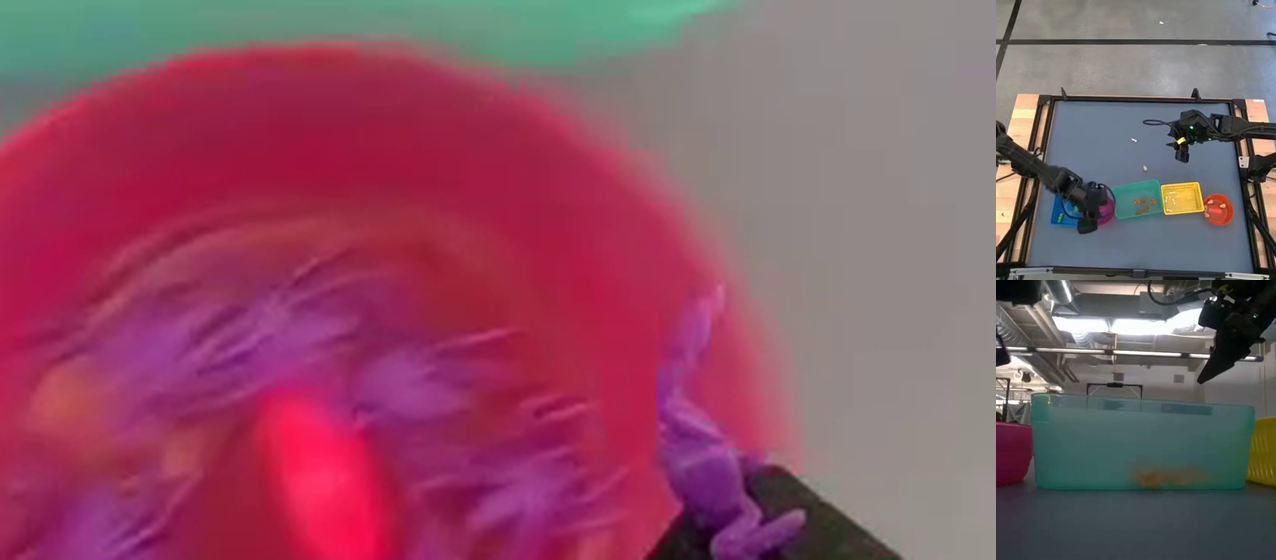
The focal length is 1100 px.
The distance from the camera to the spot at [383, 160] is 15.7 centimetres.
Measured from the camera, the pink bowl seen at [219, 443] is 16.9 centimetres away.
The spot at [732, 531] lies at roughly 8.8 centimetres from the camera.
